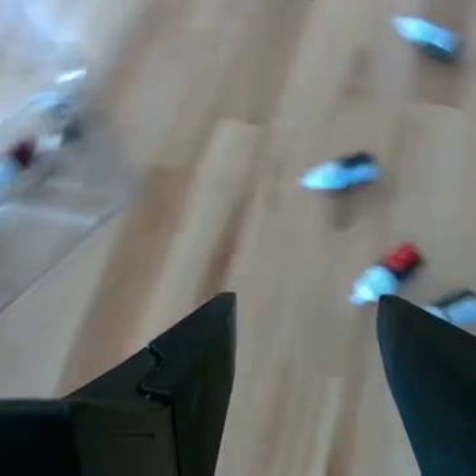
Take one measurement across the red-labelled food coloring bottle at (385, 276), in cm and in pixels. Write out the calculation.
True span ≈ 5.1 cm
Edges: (352, 302), (418, 251)
Span in the image = √((418 − 352)² + (302 − 251)²) = 83 px
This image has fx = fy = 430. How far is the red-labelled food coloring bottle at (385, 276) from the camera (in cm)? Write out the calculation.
Distance from the camera = focal length × true span / span in the image = 430 × 5.1 / 83 = 26.4 cm
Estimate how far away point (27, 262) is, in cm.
30.7
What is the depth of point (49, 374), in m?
0.274
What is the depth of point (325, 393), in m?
0.253
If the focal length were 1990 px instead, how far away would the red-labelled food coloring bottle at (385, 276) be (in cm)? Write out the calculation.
Distance from the camera = focal length × true span / span in the image = 1990 × 5.1 / 83 = 122.3 cm
